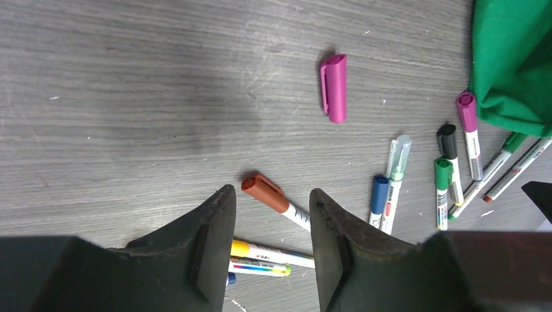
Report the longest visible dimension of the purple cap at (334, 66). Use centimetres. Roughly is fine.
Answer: About 4 centimetres, I think.
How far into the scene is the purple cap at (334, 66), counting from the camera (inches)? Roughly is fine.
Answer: About 6 inches.
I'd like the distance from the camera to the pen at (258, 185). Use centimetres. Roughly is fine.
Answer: 18 centimetres, roughly.
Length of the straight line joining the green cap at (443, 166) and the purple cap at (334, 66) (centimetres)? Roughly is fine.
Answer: The distance is about 18 centimetres.
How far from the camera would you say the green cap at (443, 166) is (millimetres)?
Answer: Approximately 264 millimetres.
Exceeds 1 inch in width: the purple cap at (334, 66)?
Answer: nope
